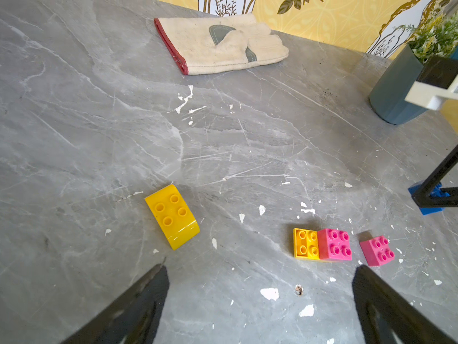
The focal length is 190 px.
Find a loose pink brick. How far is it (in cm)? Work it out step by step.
Position in the image: (377, 250)
Endpoints: (364, 256), (389, 246)
Span in pixels = √((389 − 364)² + (256 − 246)²) = 27 px
Physical span ≈ 3.6 cm
Depth = focal length × physical span ÷ span in pixels = 190 × 3.6 ÷ 27 = 25.3 cm
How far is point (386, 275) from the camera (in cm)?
27.6
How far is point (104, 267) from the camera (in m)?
0.181
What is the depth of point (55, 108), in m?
0.229
